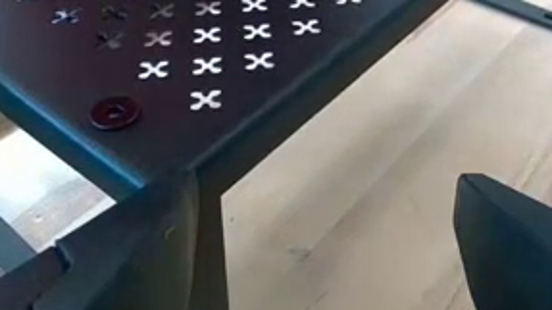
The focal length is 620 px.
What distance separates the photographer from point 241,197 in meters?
0.29

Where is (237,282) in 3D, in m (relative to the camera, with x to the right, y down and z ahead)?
(-0.016, 0.051, 0.261)

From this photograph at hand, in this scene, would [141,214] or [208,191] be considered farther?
[208,191]

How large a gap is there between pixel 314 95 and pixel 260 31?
2.2 centimetres

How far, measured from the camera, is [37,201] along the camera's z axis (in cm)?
29.4

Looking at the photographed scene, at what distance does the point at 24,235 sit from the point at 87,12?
0.16 m

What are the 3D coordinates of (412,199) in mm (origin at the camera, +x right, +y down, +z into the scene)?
(62, 20, 288)

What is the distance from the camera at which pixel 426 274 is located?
0.26 meters

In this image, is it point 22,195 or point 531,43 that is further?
point 531,43

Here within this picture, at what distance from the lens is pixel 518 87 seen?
0.34 metres

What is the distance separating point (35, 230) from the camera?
28.2 cm

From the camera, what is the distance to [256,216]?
0.28m

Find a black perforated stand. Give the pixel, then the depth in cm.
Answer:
[229, 0], 15.6 cm

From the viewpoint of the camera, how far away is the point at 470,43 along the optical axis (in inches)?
14.39

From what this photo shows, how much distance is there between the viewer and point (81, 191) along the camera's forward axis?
0.30 meters

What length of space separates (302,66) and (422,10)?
0.145ft

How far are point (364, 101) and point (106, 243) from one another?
0.885 feet

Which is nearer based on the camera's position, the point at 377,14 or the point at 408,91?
the point at 377,14
